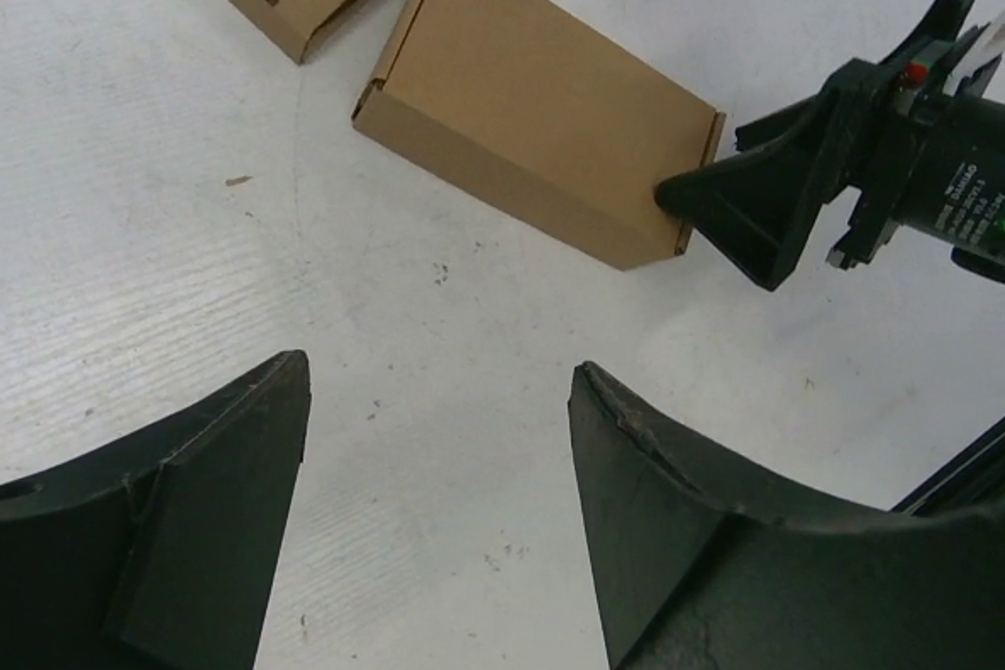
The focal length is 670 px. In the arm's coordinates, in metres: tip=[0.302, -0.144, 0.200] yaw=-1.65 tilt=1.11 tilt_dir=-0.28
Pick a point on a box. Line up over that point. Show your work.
Box: at (505, 97)
Spot straight below the gripper: (310, 395)
Error right in the image ~ 0.080 m
Error up in the image ~ 0.145 m
Image right, in the arm's axes = (cos(yaw), sin(yaw)) = (cos(-1.65), sin(-1.65)) = (-0.079, -0.997)
Image up, in the arm's axes = (-sin(yaw), cos(yaw)) = (0.997, -0.079)
Move = error right * image right + error up * image up = 0.080 * (-0.079, -0.997) + 0.145 * (0.997, -0.079) = (0.138, -0.091) m
New position = tip + move = (0.302, -0.144) + (0.138, -0.091) = (0.440, -0.235) m
Length of the move = sqrt(0.138**2 + (-0.091)**2) = 0.165 m
Lined up before the move (within 0.02 m)? 0.165 >= 0.02, so no
